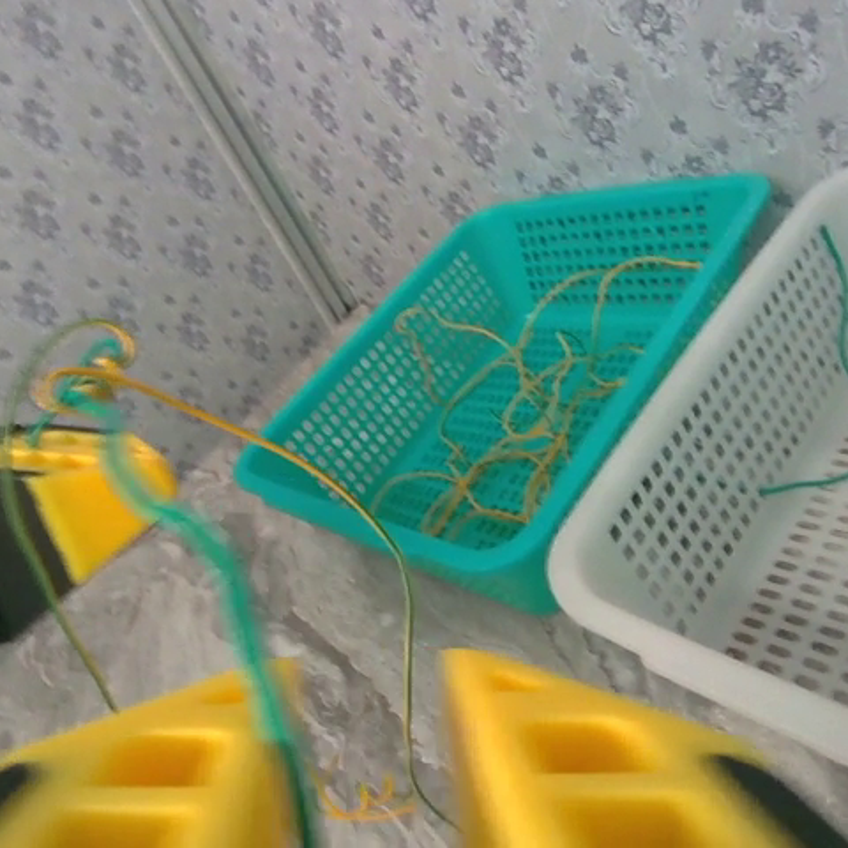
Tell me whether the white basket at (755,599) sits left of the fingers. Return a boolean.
false
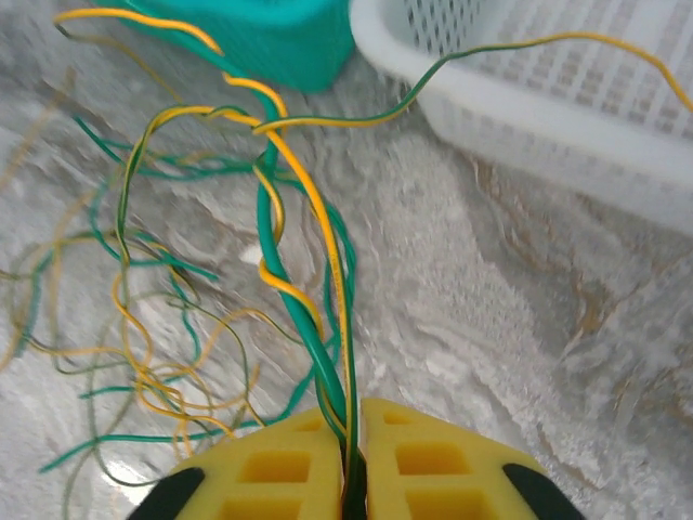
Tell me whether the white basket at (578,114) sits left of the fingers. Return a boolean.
false
